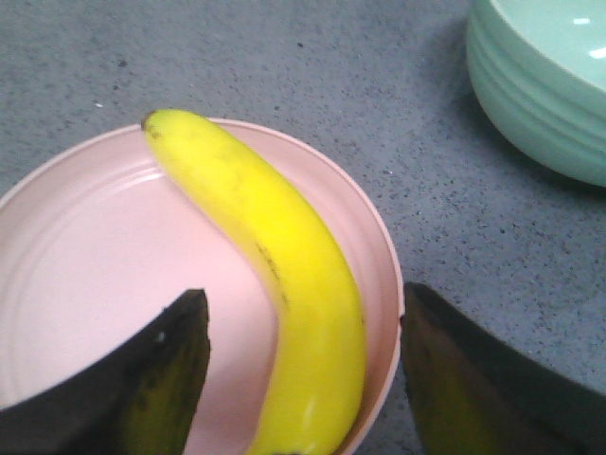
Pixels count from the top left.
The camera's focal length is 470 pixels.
With depth held fixed, what translation aligns the gripper with the yellow banana?
Answer: I'd say 0.006 m right and 0.043 m down.
how far ahead along the gripper direction is the bowl at pixel (x=104, y=242)
Answer: Around 0.118 m to go.
What advance is still needed to bring the fingertips level with the yellow banana?
Answer: 0.036 m in the pointing direction.
